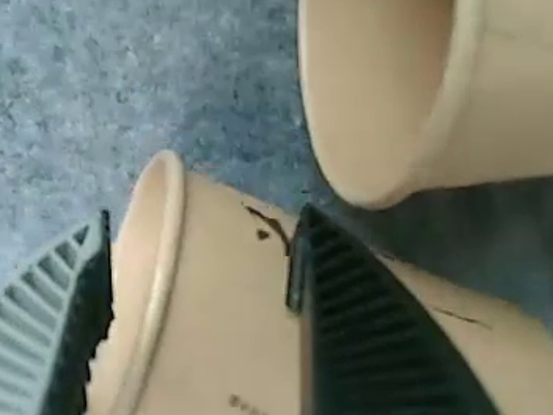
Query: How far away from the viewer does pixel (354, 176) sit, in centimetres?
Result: 13.0 centimetres
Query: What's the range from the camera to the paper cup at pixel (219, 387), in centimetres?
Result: 12.2 centimetres
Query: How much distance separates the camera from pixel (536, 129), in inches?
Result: 4.2 inches
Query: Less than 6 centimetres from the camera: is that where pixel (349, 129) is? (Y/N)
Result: N
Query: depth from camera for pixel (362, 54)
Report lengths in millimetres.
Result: 140 millimetres
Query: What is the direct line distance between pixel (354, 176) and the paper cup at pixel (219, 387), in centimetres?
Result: 4.4 centimetres
